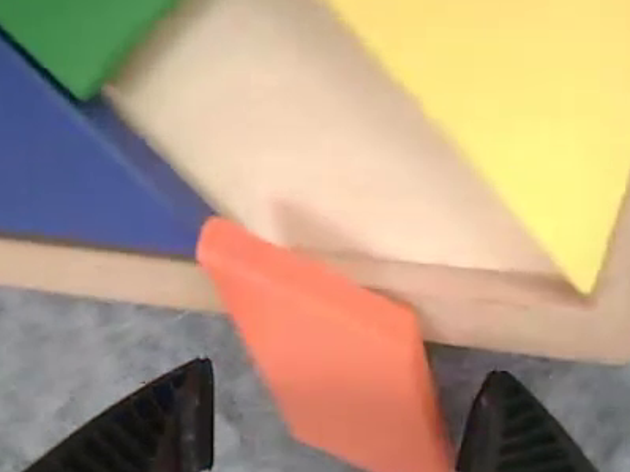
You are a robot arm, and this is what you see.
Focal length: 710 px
Which is closer: the yellow triangle at <499, 33>, the orange parallelogram at <333, 355>?
The yellow triangle, it seems.
Which is closer: the spot at <616, 384>, the spot at <357, 106>?
The spot at <357, 106>, it seems.
Which is closer: the spot at <507, 224>, the spot at <267, 397>?
The spot at <507, 224>, it seems.
Which is closer: the spot at <187, 310>, the dark blue triangle at <11, 152>?
The dark blue triangle at <11, 152>, it seems.
Estimate the camera's range to the spot at <40, 150>. Roughly is fine.
Close to 11cm.
Based on this photo, what's the distance between the dark blue triangle at <11, 152> and the spot at <357, 106>? Roughly is fine.
roughly 5cm
Please tell me the depth of the spot at <471, 112> as seen from the camera. Roughly is fine.
Close to 9cm.
